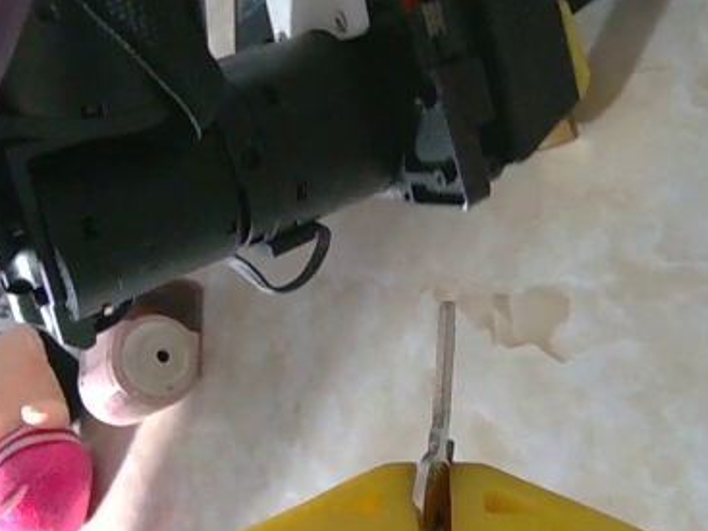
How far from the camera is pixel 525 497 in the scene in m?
0.082

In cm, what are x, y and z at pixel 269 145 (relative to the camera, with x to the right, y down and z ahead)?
(-2.3, -3.3, 21.0)

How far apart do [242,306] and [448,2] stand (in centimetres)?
29.2

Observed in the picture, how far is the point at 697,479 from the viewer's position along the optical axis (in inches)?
8.95

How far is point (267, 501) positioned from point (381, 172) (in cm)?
23.1

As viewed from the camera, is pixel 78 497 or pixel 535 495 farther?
pixel 78 497

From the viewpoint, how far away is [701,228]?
24.4 cm

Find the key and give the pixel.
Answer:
(442, 377)

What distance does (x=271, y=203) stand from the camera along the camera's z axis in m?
0.214

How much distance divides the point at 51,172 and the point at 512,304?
0.183 metres

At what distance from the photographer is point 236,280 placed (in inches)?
19.13

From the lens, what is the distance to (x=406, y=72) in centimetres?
22.0

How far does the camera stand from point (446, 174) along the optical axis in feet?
0.729

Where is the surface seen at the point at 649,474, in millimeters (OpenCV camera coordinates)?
(95, 67, 240)

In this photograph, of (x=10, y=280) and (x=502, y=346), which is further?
(x=502, y=346)

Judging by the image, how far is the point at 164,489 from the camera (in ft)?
1.618

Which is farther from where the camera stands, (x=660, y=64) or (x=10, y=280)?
(x=660, y=64)

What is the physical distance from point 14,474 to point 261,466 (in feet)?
0.721
